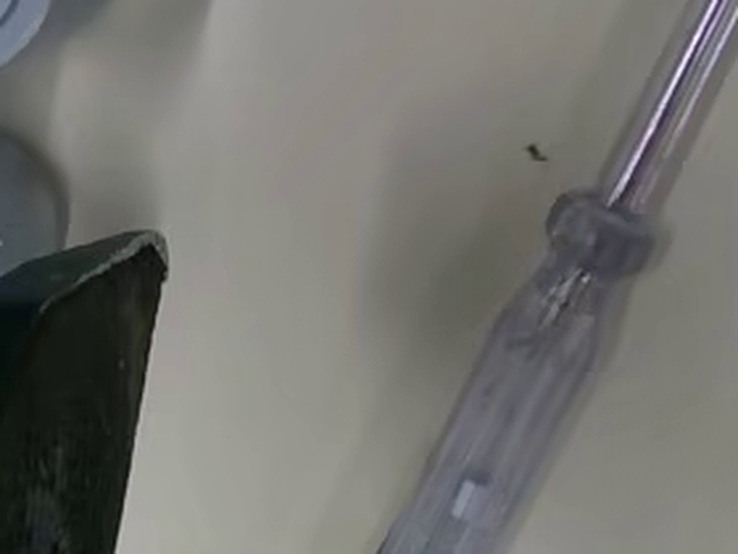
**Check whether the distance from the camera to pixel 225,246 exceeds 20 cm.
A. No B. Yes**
A.

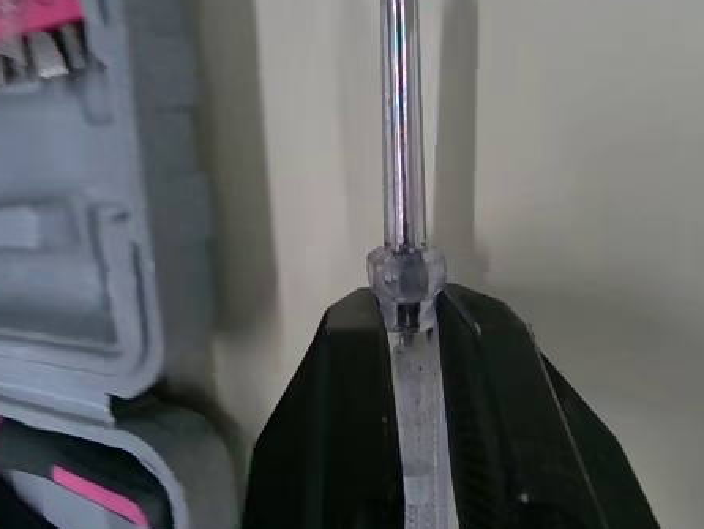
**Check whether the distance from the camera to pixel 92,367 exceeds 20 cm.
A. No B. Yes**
A.

